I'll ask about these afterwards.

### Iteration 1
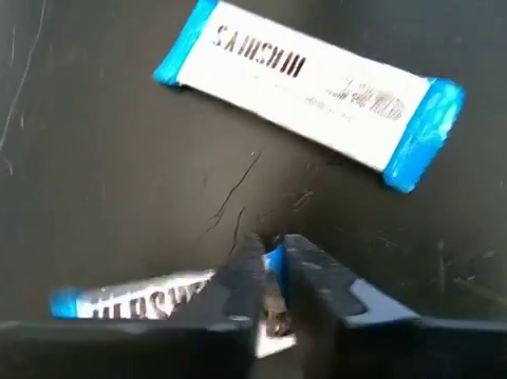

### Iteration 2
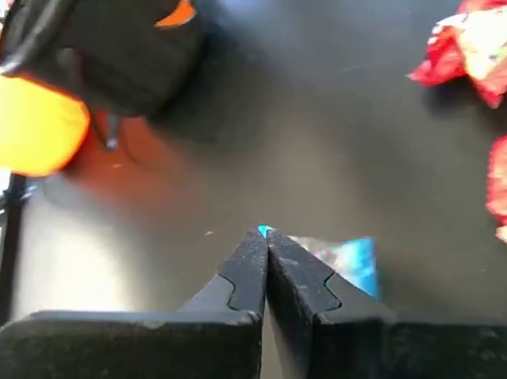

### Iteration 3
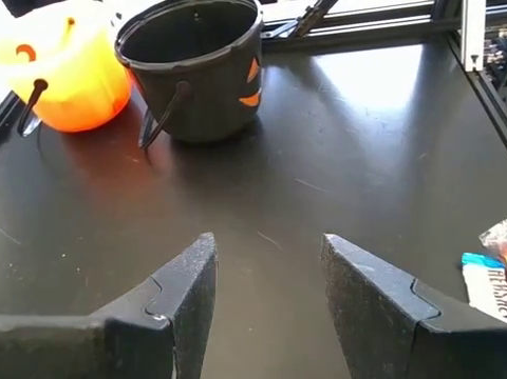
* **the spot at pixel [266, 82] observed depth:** 21 inches
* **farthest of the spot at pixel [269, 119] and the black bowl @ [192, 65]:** the spot at pixel [269, 119]
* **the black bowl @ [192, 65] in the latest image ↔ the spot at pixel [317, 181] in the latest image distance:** 7 inches
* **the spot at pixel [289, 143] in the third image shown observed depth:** 17 inches
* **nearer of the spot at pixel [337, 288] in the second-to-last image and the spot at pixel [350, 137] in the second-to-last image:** the spot at pixel [337, 288] in the second-to-last image
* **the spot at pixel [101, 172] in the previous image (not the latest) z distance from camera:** 15 inches
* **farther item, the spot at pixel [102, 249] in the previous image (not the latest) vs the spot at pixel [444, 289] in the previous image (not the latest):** the spot at pixel [102, 249] in the previous image (not the latest)
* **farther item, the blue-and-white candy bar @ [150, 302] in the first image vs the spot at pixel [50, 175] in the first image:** the spot at pixel [50, 175] in the first image
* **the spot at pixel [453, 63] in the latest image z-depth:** 19 inches
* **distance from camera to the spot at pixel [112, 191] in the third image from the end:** 5 inches
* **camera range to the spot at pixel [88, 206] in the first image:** 5 inches
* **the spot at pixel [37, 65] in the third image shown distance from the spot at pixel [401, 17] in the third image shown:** 21 inches
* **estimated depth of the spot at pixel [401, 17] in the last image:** 22 inches
